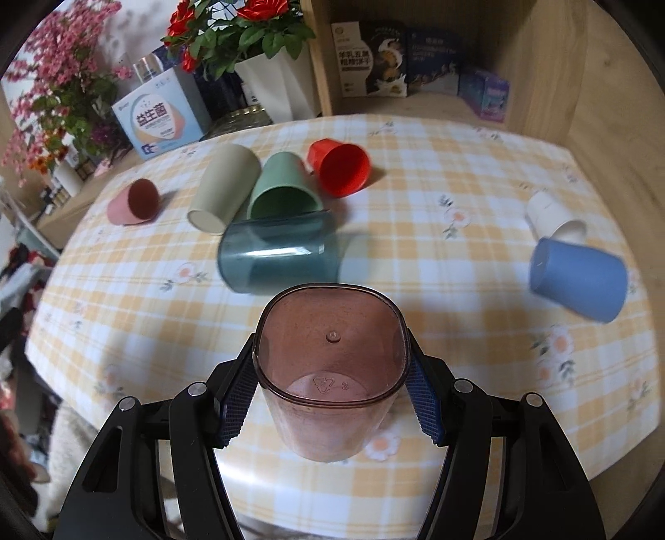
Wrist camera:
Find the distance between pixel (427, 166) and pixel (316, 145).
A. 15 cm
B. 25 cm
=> A. 15 cm
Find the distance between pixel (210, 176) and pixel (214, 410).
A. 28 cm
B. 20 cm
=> A. 28 cm
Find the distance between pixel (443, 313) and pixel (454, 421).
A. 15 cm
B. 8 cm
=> A. 15 cm
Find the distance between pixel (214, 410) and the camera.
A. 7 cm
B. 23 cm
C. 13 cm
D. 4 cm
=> A. 7 cm
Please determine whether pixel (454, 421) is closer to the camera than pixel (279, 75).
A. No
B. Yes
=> B. Yes
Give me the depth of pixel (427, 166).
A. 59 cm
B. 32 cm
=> B. 32 cm
